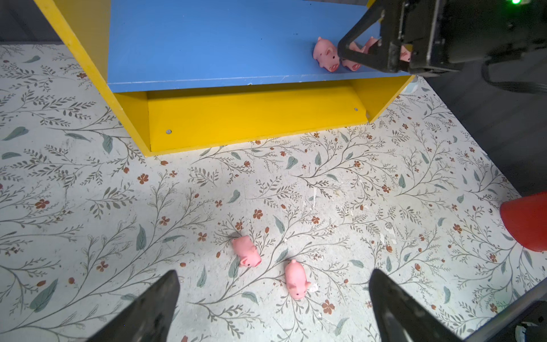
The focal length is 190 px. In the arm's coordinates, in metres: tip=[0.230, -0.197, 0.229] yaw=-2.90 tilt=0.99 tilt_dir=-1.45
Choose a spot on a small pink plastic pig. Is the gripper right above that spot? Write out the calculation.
Small pink plastic pig: pixel (246, 250)
Where the gripper would land: (245, 286)
Error right in the image ≈ -0.003 m
Error up in the image ≈ 0.042 m
Image right, in the arm's axes = (cos(yaw), sin(yaw)) = (cos(-2.90), sin(-2.90)) = (-0.971, -0.239)
Image up, in the arm's axes = (-sin(yaw), cos(yaw)) = (0.239, -0.971)
Move = error right * image right + error up * image up = -0.003 * (-0.971, -0.239) + 0.042 * (0.239, -0.971) = (0.013, -0.040) m
New position = tip + move = (0.230, -0.197) + (0.013, -0.040) = (0.243, -0.237) m
Length of the move = sqrt(0.013^2 + (-0.040)^2) = 0.042 m
Lined up (within 0.02 m)? 0.042 >= 0.02, so no
